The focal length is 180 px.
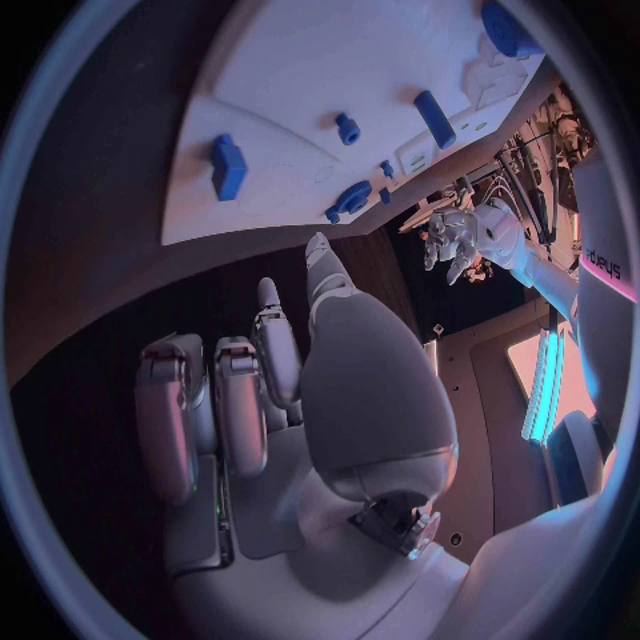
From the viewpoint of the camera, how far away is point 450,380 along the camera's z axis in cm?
176.4

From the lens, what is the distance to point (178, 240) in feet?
0.414

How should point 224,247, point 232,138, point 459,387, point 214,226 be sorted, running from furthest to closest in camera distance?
point 459,387 → point 224,247 → point 214,226 → point 232,138

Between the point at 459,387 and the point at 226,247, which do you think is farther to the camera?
the point at 459,387

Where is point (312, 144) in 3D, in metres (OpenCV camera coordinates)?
(-0.002, -0.111, 0.117)

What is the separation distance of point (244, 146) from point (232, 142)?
0.050ft

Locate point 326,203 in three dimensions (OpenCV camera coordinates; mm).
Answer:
(16, -135, 241)

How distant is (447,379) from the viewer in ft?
5.923

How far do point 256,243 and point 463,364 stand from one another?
100.19 inches

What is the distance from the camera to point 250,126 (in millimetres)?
77

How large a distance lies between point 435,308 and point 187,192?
311.5cm

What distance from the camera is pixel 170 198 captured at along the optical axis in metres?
0.086

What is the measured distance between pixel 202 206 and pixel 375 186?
10.41 inches

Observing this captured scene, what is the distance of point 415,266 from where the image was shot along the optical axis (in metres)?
2.475

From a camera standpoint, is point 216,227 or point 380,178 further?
point 380,178

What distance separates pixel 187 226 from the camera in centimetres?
12.0

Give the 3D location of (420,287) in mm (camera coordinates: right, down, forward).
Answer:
(1652, -404, 2520)

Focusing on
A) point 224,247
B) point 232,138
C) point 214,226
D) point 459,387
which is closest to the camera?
point 232,138

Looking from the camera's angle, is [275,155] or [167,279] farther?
[167,279]

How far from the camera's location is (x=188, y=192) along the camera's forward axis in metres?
0.093

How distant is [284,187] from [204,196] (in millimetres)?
77

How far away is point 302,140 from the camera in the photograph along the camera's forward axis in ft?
0.356

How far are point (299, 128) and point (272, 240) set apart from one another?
0.668ft
